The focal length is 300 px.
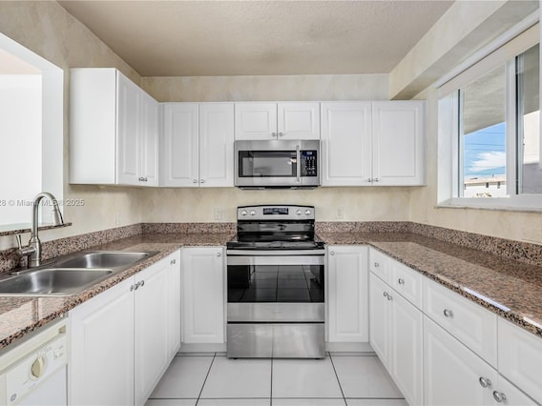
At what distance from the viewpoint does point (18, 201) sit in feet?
5.98

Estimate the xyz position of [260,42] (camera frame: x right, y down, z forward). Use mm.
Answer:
(-79, -1255, 2337)

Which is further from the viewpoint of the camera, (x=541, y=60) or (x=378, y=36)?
(x=378, y=36)

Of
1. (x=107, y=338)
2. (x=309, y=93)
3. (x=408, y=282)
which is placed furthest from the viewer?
(x=309, y=93)

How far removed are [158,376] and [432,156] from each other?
270 cm

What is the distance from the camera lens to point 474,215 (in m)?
2.08

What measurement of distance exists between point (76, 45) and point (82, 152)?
76cm

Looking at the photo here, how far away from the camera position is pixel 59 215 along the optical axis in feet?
4.88

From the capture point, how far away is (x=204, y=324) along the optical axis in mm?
2399

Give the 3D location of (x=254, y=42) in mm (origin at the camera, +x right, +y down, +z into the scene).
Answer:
(-131, -1254, 2335)

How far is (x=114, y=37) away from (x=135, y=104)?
562 millimetres

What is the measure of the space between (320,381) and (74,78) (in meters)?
2.61

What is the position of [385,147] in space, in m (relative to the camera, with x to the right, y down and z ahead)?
(1.03, -0.50, 2.69)

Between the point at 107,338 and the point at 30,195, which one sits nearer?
the point at 107,338

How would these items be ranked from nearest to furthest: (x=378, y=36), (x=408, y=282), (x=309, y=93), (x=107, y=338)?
1. (x=107, y=338)
2. (x=408, y=282)
3. (x=378, y=36)
4. (x=309, y=93)

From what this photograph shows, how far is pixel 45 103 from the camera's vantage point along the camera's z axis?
1863 millimetres

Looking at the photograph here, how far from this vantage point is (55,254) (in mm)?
1813

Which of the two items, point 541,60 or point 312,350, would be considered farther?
point 312,350

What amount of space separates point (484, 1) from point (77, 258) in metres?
2.73

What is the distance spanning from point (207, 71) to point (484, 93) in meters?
2.30

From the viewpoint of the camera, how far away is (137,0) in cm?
182

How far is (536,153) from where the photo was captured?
1.67 m

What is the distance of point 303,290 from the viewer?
7.70 feet
